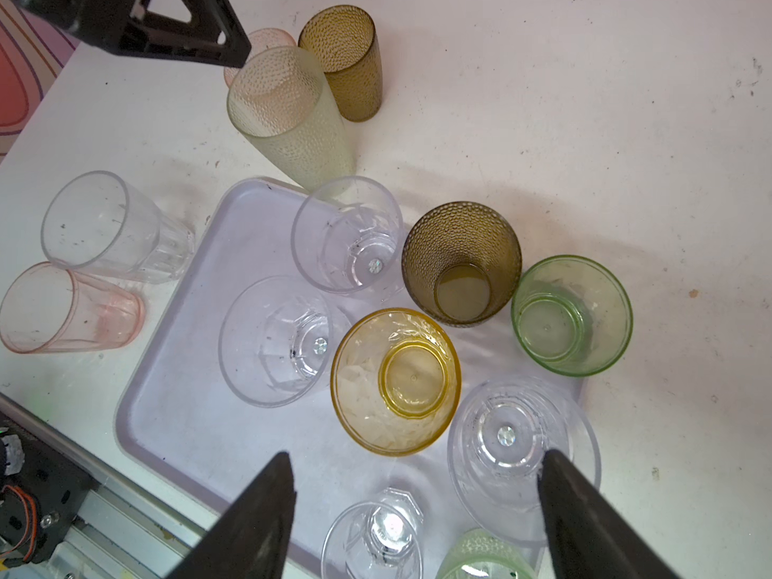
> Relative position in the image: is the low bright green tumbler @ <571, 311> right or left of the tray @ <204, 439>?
right
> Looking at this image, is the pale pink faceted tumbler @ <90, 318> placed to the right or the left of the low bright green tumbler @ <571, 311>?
left
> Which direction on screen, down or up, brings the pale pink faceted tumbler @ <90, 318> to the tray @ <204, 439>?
down
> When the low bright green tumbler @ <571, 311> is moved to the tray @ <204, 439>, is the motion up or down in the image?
down
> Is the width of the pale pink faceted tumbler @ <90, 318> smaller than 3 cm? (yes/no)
no
